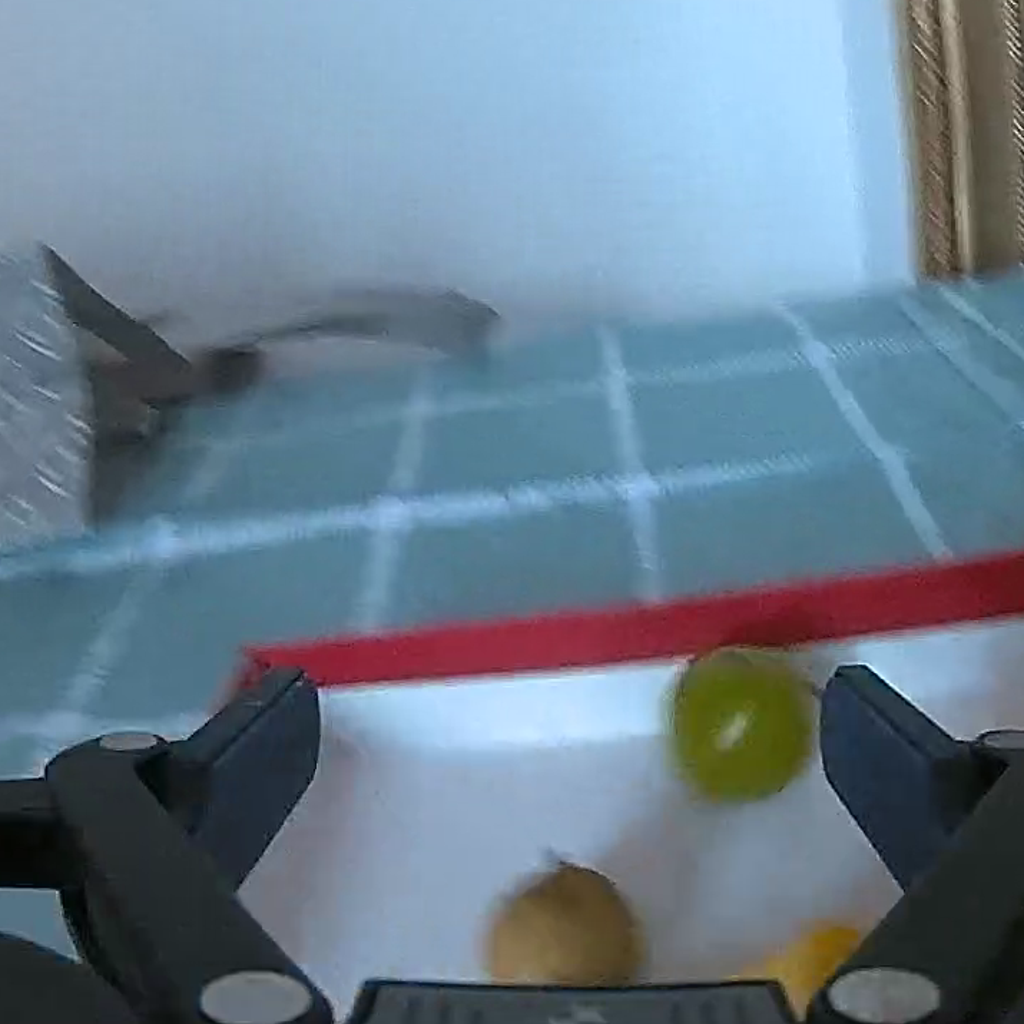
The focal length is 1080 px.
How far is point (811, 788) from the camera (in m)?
0.230
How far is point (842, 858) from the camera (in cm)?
20.9
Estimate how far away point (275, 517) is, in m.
0.401
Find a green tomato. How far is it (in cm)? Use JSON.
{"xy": [738, 705], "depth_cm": 22.4}
